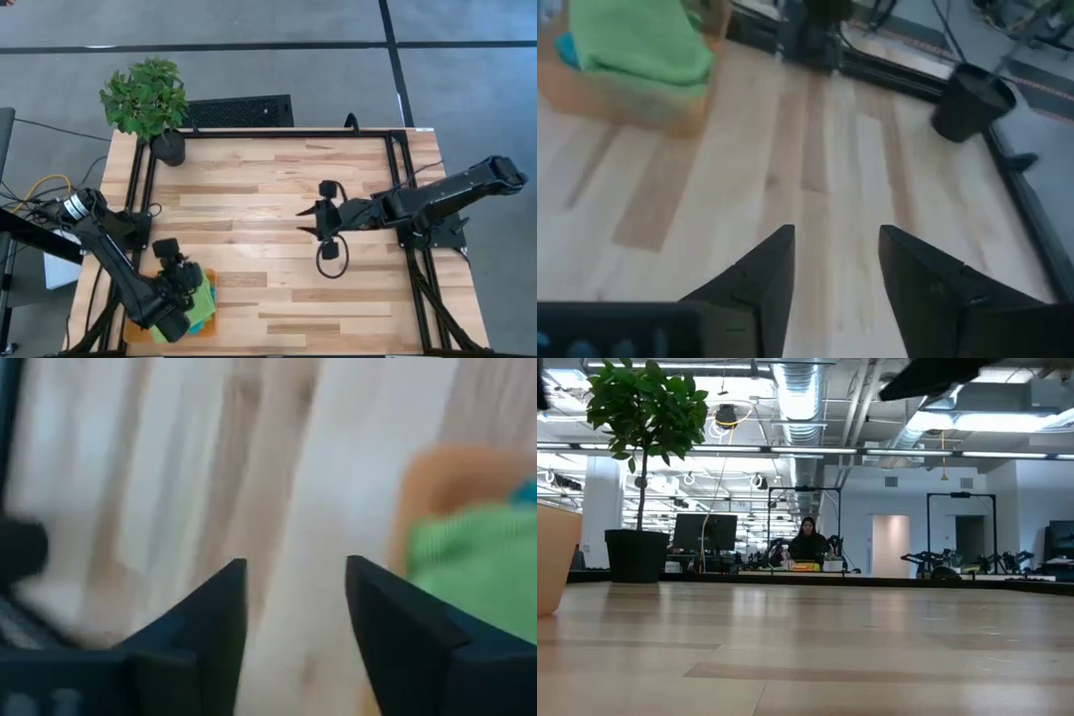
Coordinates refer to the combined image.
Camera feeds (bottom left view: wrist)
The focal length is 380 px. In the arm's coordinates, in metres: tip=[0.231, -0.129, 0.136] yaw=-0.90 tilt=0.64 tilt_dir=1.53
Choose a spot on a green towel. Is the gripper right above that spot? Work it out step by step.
Green towel: pixel (514, 575)
Spot straight below the gripper: (393, 549)
Error right in the image ≈ 0.059 m
Error up in the image ≈ -0.006 m
Image right, in the arm's axes = (cos(yaw), sin(yaw)) = (cos(-0.90), sin(-0.90)) = (0.622, -0.783)
Image up, in the arm's axes = (-sin(yaw), cos(yaw)) = (0.783, 0.622)
Move = error right × image right + error up × image up = 0.059 × (0.622, -0.783) + (-0.006) × (0.783, 0.622) = (0.032, -0.050) m
Goal = tip + move = (0.231, -0.129) + (0.032, -0.050) = (0.263, -0.179) m
Distance to move = √(0.032² + (-0.050)²) = 0.059 m
Lined up (within 0.02 m)? 0.059 ≥ 0.02, so no
